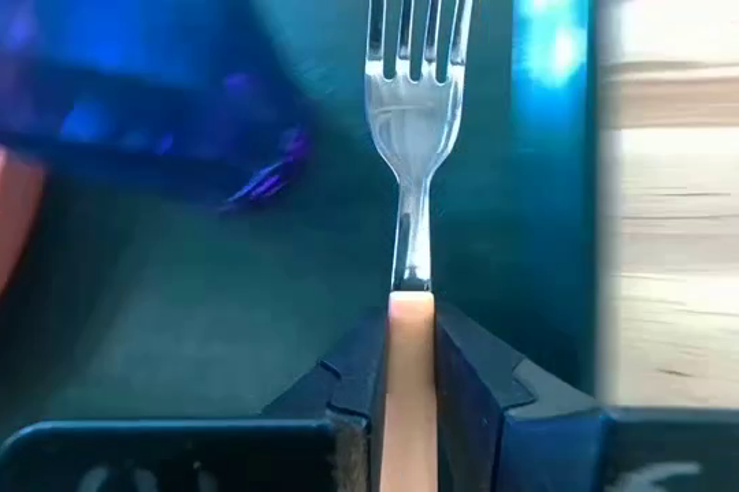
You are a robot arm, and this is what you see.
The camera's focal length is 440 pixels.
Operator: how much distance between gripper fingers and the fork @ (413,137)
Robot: Roughly 4.8 cm.
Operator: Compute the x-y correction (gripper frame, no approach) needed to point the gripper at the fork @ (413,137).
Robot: 0.2 cm to the right / 4.2 cm up.
